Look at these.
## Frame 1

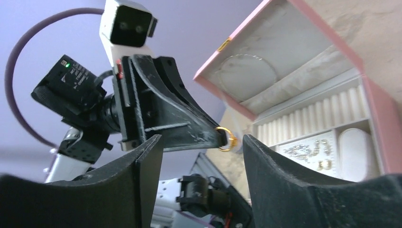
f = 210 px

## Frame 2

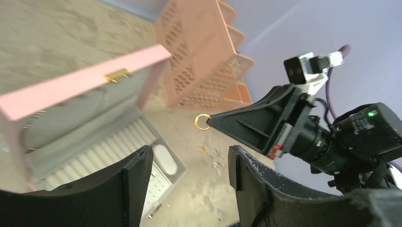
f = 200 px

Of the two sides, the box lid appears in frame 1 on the right.
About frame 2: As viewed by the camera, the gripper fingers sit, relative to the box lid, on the right.
